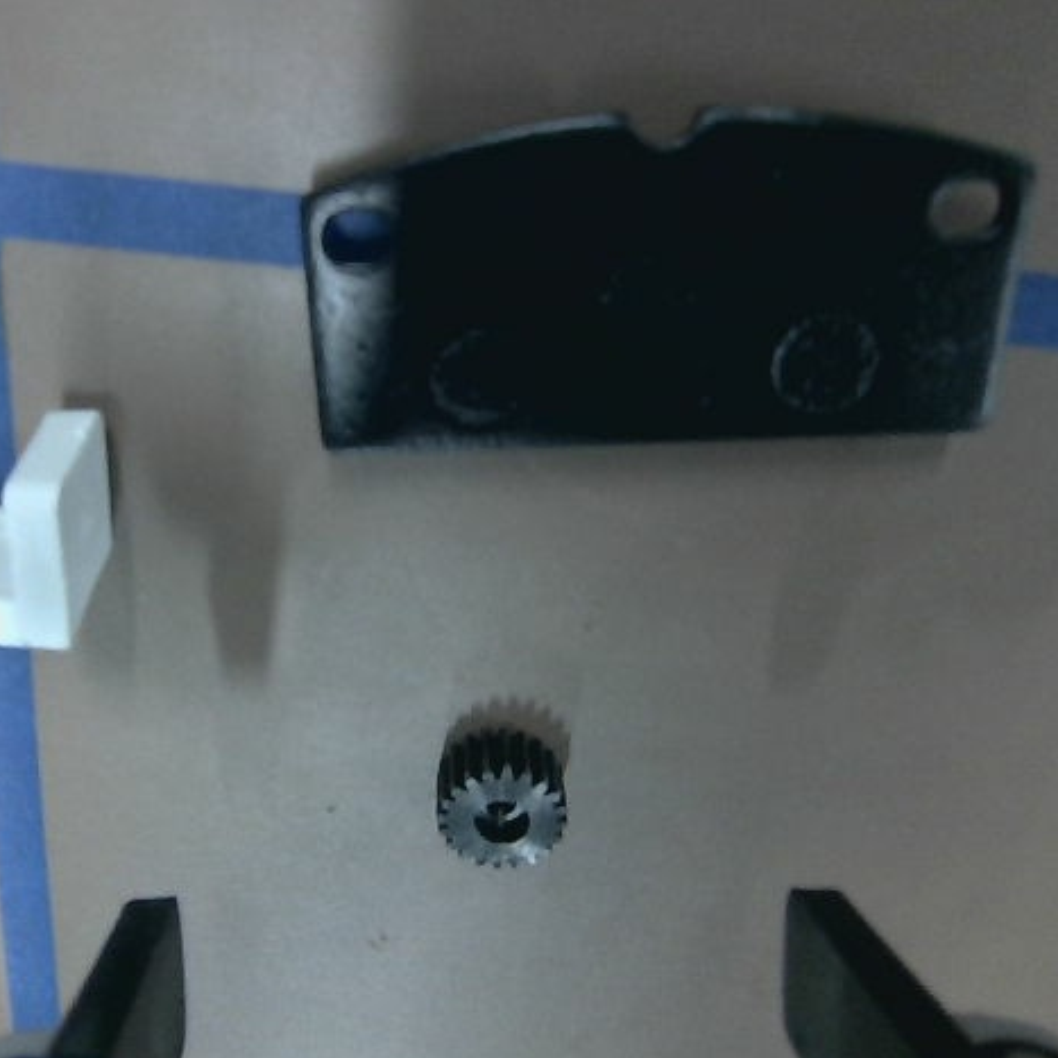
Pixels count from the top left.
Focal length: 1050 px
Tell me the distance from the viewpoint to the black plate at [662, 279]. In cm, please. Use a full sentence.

The camera is separated from the black plate at [662, 279] by 13.3 cm.

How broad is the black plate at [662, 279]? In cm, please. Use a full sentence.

The physical width of the black plate at [662, 279] comes out to 3.8 cm.

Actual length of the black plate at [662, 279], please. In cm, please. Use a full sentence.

The estimate for the length of the black plate at [662, 279] is 8.9 cm.

